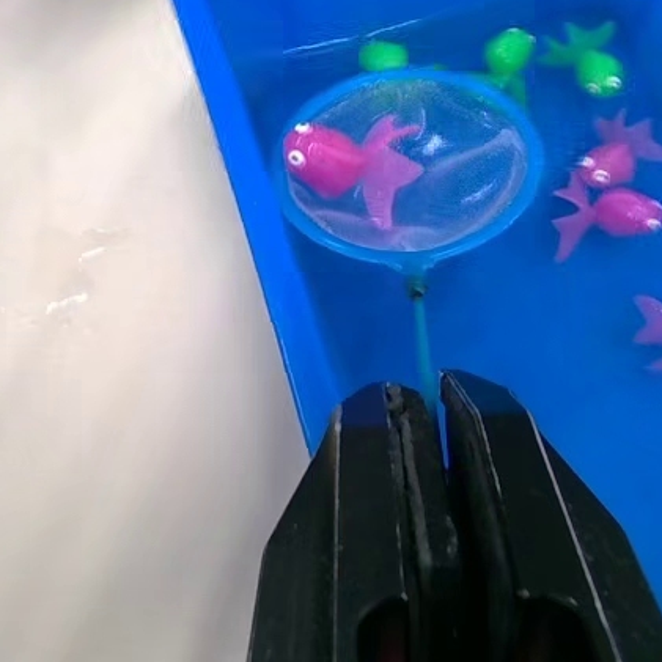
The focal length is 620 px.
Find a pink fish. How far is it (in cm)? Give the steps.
Location: (345, 158)
Edge pixels: (300, 123), (409, 182)
Apparent size = √((409 - 300)² + (182 - 123)²) = 124 px
Real size ≈ 3.7 cm
Depth = focal length · real size / apparent size = 620 · 3.7 / 124 = 18.5 cm
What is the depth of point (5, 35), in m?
0.319
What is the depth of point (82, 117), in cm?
29.2
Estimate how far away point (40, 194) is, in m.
0.270
